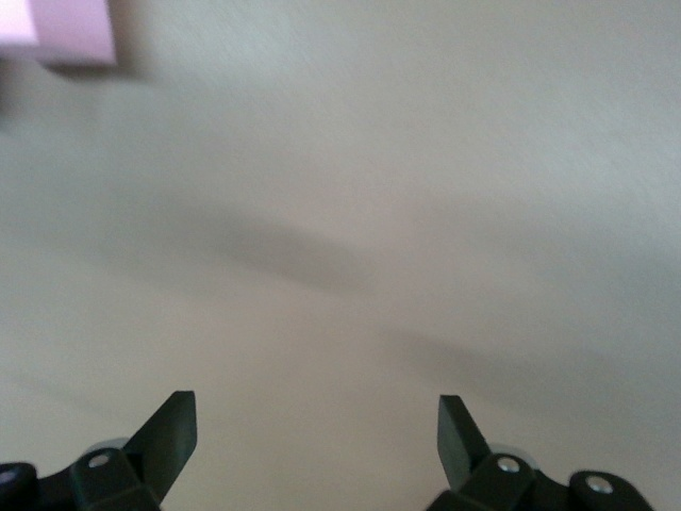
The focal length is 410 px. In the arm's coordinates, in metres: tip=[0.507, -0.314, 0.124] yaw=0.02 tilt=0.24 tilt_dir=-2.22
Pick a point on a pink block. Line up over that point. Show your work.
Pink block: at (46, 31)
Spot straight below the gripper: (356, 299)
Offset right in the image ≈ -0.158 m
Offset up in the image ≈ 0.166 m
Image right, in the arm's axes = (cos(yaw), sin(yaw)) = (cos(0.02), sin(0.02)) = (1.000, 0.020)
Image up, in the arm's axes = (-sin(yaw), cos(yaw)) = (-0.020, 1.000)
Move = offset right × image right + offset up × image up = -0.158 × (1.000, 0.020) + 0.166 × (-0.020, 1.000) = (-0.161, 0.163) m
Target = tip + move = (0.507, -0.314) + (-0.161, 0.163) = (0.346, -0.151) m
Length of the move = √((-0.161)² + 0.163²) = 0.229 m
Lined up to begin with (within 0.02 m)? 0.229 ≥ 0.02, so no
